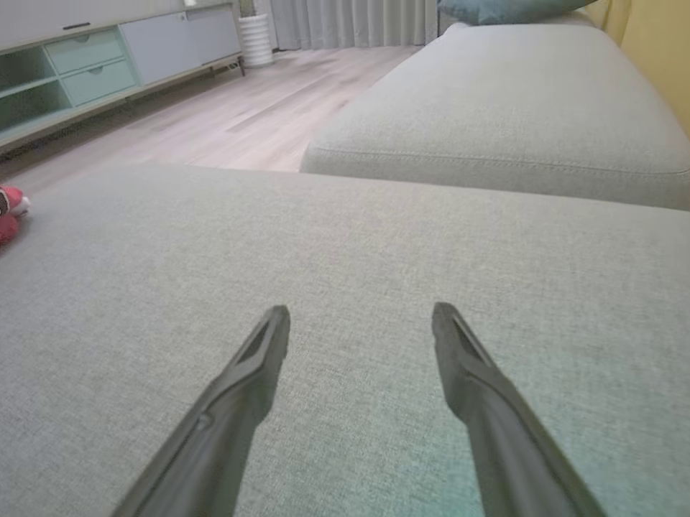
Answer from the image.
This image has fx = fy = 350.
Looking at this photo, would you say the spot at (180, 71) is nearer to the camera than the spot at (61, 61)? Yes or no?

No.

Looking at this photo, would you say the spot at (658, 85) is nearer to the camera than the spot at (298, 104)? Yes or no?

Yes.

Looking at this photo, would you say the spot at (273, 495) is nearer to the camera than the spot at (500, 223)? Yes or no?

Yes.

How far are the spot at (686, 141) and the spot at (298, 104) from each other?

193.2 cm.

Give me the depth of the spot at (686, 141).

43.7 cm.

